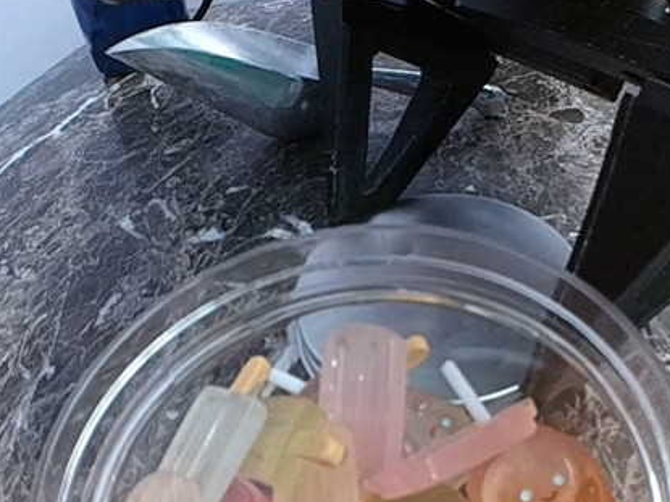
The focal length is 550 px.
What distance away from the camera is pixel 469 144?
0.754ft

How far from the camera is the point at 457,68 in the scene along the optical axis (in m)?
0.173

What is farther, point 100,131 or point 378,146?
point 100,131

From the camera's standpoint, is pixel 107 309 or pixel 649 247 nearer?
pixel 649 247

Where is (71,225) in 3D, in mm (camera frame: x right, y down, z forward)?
(-121, -14, 237)

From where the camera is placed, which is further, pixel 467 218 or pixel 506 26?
pixel 467 218

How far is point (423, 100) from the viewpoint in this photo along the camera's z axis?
0.599 feet

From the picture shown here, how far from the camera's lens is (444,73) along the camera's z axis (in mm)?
172

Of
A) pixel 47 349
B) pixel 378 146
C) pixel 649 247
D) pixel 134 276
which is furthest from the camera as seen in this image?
pixel 378 146

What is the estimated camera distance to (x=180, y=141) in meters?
0.280

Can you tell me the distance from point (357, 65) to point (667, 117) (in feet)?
0.314

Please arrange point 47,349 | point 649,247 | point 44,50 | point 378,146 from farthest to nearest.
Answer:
point 44,50 → point 378,146 → point 47,349 → point 649,247

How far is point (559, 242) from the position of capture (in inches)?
6.42

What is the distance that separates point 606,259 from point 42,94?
47.2 cm

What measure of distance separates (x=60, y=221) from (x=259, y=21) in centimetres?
27.7

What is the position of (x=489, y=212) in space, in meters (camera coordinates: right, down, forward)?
(0.051, -0.013, 0.179)

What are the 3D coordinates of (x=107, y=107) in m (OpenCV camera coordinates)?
(-0.156, -0.100, 0.352)

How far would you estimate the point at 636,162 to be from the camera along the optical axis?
0.272 feet

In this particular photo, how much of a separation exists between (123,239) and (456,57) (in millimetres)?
146

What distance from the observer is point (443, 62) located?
0.555ft

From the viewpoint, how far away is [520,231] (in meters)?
0.169

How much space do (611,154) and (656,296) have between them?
1.73 inches

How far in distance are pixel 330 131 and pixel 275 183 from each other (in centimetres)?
7.0
